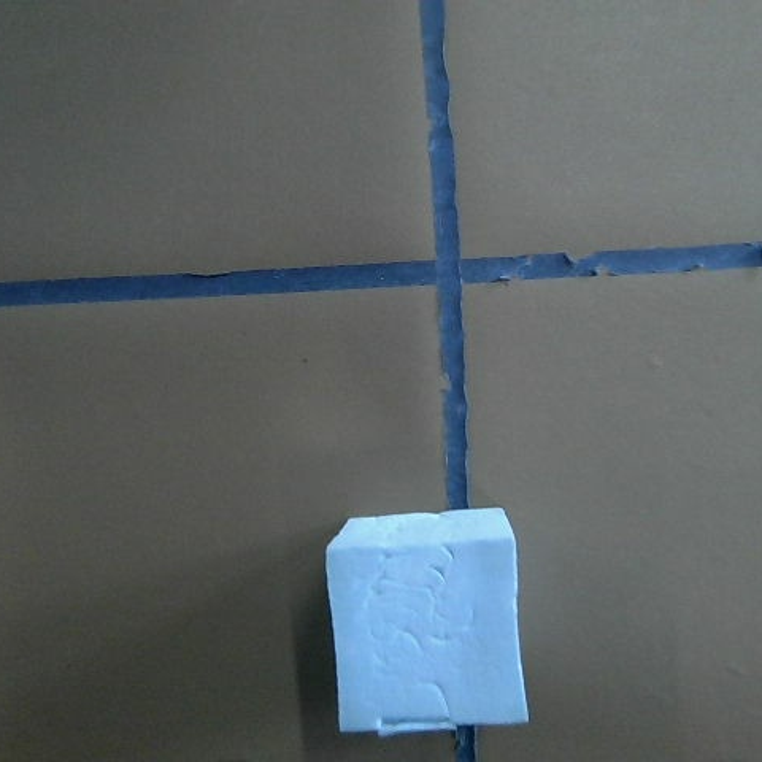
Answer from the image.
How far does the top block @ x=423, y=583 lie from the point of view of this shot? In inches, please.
Its depth is about 9.0 in.

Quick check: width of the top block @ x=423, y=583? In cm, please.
5.7 cm or so.

